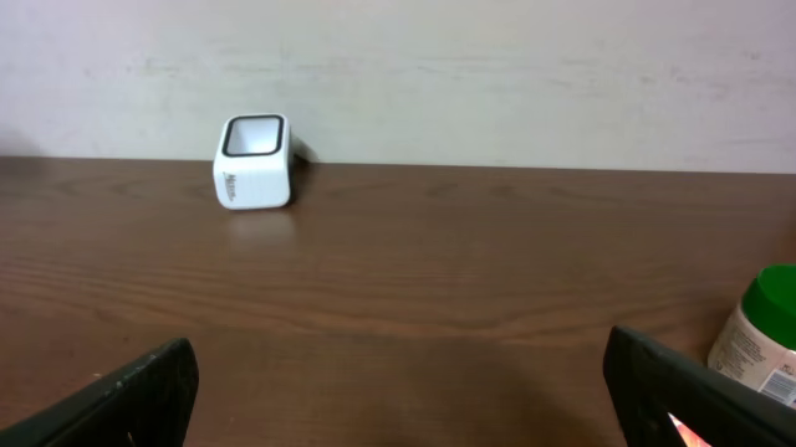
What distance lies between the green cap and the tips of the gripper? 0.270m
